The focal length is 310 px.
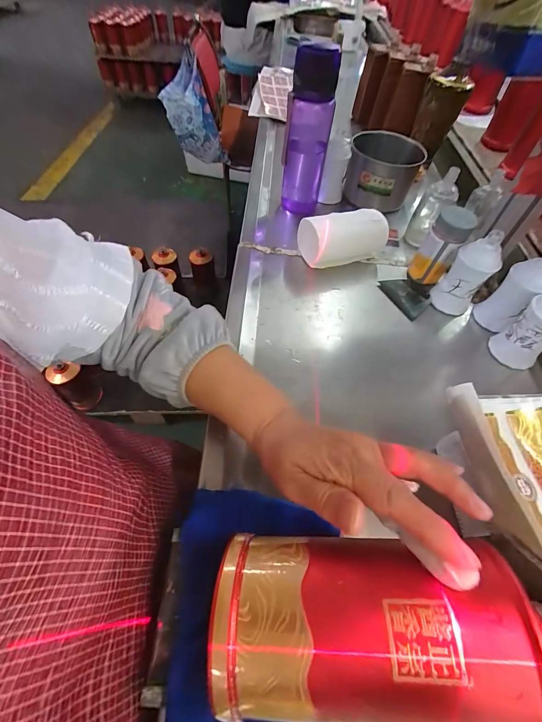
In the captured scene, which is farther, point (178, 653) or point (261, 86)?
point (261, 86)

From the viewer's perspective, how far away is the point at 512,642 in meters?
0.154

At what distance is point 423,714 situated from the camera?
155mm

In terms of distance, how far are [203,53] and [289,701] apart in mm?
1849

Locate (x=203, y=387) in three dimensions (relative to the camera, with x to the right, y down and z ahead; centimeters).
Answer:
(-6.0, 2.4, 27.5)

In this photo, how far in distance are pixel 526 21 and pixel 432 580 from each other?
42.1 centimetres

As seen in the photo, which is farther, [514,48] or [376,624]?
[514,48]

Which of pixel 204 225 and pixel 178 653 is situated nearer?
pixel 178 653

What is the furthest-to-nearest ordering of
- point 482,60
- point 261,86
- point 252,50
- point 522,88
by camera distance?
point 252,50, point 261,86, point 522,88, point 482,60

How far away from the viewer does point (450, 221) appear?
443mm

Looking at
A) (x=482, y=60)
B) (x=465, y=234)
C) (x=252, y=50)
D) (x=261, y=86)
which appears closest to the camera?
(x=482, y=60)

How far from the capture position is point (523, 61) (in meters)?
0.275

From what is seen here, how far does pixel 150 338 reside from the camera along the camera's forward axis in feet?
0.918

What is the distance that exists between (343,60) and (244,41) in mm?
642

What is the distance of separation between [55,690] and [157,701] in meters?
0.064

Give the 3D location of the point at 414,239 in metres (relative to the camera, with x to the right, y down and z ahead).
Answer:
(0.268, -0.227, 0.587)

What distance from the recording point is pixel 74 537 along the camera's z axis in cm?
18.6

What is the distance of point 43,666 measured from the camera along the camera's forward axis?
0.167 m

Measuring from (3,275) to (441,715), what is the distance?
336mm

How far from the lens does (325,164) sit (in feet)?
1.848

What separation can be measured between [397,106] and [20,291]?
3.361 feet

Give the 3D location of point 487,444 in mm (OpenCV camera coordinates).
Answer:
(169, 65, 246)

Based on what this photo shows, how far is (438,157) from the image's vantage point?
781mm
